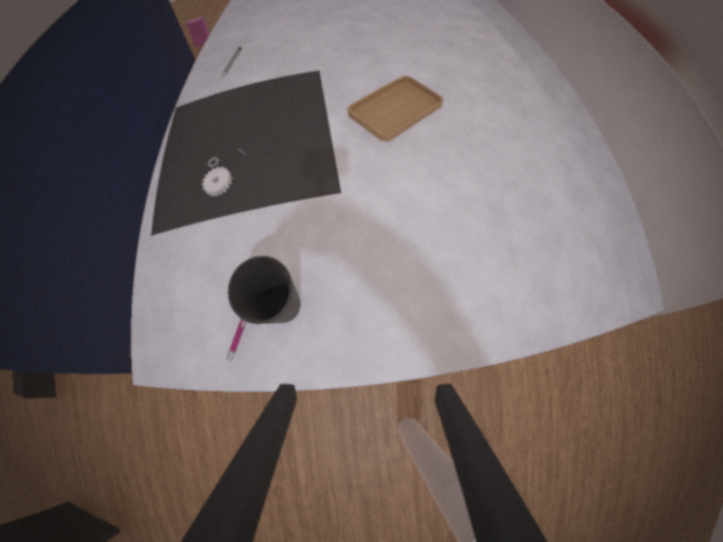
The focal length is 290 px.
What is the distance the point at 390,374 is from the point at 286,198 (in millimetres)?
301

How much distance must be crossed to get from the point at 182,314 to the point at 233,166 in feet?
0.86

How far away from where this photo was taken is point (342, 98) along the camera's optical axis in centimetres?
49.6

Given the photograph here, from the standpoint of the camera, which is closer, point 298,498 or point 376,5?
point 376,5

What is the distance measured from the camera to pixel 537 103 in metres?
0.52

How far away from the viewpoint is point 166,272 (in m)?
0.40

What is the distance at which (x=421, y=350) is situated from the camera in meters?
0.37

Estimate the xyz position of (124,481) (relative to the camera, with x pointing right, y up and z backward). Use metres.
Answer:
(-1.287, -1.146, -0.895)

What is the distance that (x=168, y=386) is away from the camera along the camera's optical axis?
34.9 cm

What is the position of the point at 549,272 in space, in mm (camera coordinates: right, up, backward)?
(308, -3, -407)

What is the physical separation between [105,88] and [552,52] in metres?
1.41

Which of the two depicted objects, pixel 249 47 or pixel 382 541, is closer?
pixel 249 47

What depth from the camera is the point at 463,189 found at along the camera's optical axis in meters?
0.44

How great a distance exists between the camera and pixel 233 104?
49.5cm

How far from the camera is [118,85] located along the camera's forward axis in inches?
23.05

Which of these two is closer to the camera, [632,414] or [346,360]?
[346,360]

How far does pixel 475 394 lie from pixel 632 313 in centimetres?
83.8

